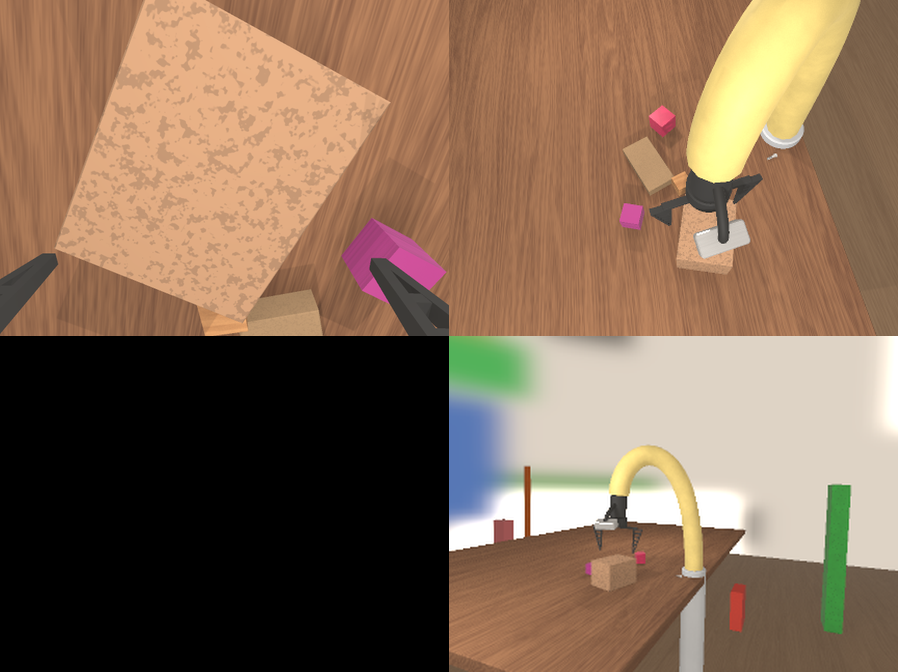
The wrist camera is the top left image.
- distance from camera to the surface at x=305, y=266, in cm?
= 22.3
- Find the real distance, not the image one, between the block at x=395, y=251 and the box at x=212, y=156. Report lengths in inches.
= 5.3
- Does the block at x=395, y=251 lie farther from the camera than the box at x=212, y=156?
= yes
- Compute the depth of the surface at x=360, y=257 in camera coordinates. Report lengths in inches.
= 7.9
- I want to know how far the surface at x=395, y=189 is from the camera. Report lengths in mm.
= 202
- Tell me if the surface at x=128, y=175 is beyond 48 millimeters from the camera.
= yes
